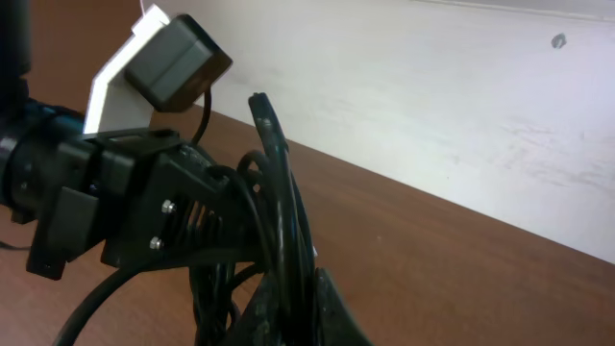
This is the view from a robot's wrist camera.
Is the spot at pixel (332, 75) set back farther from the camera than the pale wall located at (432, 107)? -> yep
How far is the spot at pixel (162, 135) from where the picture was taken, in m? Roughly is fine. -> about 0.20 metres
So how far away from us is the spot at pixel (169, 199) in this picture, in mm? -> about 156 millimetres
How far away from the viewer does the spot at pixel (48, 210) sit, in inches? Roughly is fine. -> about 5 inches
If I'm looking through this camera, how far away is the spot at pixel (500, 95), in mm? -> about 532 millimetres
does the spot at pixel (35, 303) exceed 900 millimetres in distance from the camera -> nope
